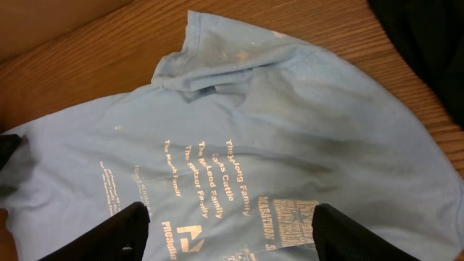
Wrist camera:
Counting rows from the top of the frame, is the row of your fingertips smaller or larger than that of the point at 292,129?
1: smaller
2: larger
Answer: 2: larger
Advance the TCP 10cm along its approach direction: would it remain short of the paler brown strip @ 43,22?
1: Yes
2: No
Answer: 1: Yes
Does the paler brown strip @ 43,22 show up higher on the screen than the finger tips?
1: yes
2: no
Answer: 1: yes
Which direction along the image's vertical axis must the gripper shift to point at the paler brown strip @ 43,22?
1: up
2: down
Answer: 1: up
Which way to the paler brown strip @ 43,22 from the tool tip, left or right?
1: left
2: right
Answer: 1: left
